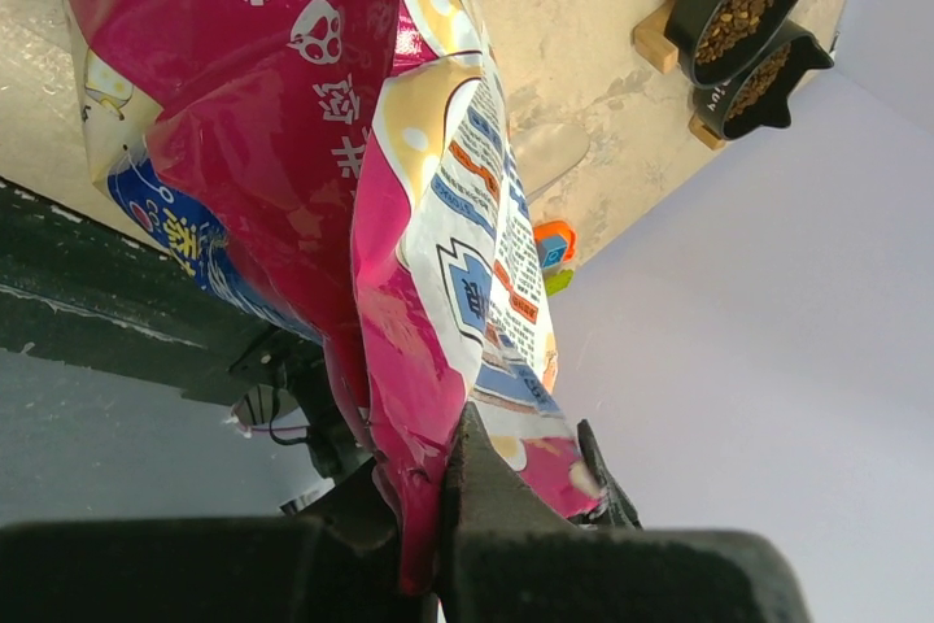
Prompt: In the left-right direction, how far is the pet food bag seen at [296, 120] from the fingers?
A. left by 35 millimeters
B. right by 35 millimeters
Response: A

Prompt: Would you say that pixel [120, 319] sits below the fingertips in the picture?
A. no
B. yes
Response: A

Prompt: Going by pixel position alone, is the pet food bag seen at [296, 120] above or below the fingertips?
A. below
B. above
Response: B

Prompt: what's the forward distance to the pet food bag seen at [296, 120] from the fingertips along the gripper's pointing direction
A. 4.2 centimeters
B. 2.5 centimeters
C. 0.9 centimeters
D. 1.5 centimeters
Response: A

